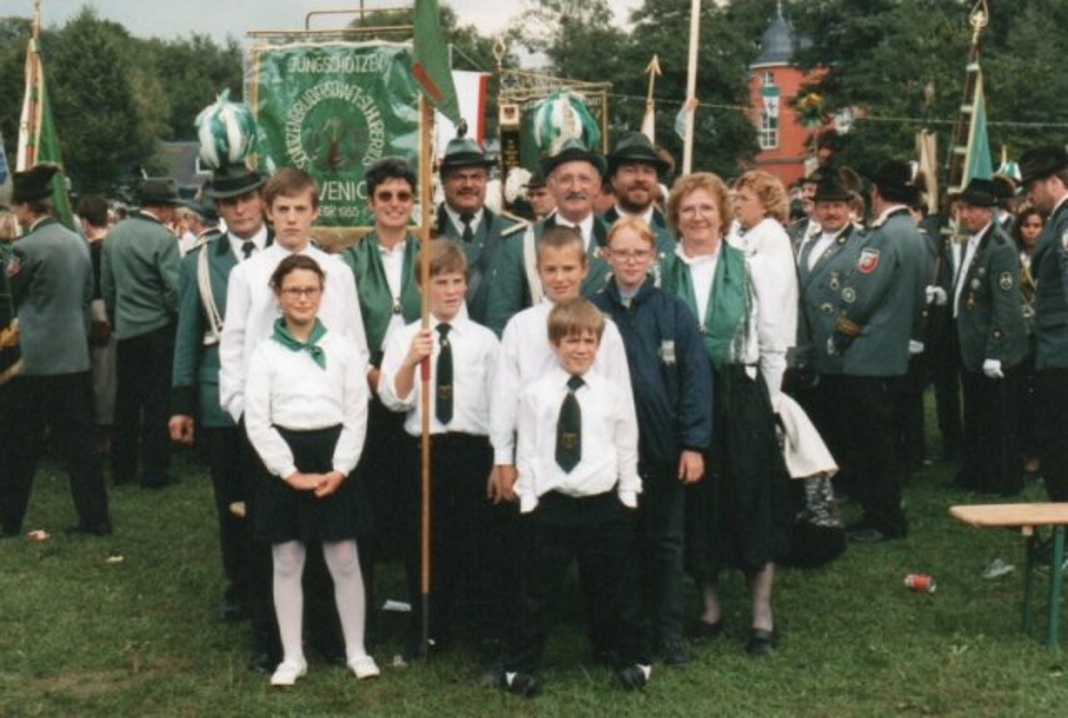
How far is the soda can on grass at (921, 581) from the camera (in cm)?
743.4
